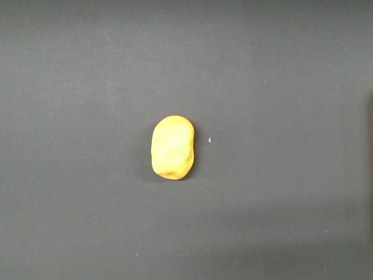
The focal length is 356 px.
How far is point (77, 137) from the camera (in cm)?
55.1
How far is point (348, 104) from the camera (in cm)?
53.9
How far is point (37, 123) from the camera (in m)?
0.548
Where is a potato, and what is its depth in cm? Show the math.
Location: (173, 147)
Endpoints: (172, 115), (172, 179)
Apparent span = 179 − 115 = 64 px
Physical span ≈ 9.4 cm
Distance = focal length × physical span ÷ apparent span = 356 × 9.4 ÷ 64 = 52.3 cm
